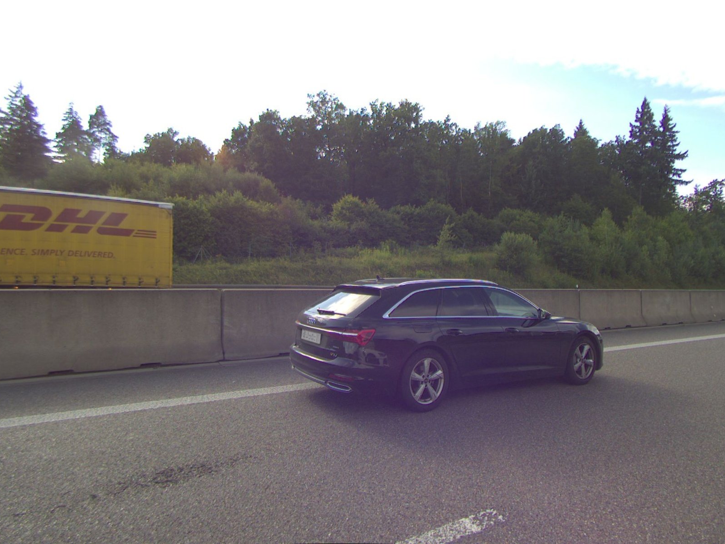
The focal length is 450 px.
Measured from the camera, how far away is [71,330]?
6.39 metres

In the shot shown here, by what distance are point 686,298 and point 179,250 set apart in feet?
63.8

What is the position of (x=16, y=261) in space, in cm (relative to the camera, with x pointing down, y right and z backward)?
(-32, -1145, -1433)

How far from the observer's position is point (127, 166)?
52.7m

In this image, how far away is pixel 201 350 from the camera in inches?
287

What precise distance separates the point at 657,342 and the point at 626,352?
207cm

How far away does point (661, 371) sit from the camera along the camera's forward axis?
292 inches

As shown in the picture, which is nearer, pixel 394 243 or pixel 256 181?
pixel 394 243

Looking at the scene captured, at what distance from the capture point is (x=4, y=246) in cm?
1413

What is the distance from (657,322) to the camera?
1545 centimetres

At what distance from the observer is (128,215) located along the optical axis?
52.9 feet

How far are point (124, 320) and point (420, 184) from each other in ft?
231

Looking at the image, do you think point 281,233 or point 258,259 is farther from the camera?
point 281,233

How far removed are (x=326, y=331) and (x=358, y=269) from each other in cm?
3067

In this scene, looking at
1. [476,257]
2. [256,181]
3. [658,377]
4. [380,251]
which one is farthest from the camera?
[256,181]

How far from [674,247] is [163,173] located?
72.1 m

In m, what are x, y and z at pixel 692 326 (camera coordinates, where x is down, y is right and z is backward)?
(1.62, 10.17, -14.22)

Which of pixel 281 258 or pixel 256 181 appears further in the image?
pixel 256 181

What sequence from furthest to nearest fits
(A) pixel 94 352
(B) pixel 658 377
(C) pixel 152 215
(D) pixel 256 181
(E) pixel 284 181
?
(E) pixel 284 181 > (D) pixel 256 181 > (C) pixel 152 215 > (B) pixel 658 377 > (A) pixel 94 352

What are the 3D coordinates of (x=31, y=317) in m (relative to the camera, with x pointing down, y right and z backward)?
(0.62, -4.70, -6.15)

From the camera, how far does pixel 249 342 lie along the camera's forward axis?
7776 millimetres

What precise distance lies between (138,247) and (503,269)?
117 ft

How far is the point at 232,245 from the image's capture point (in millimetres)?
36487
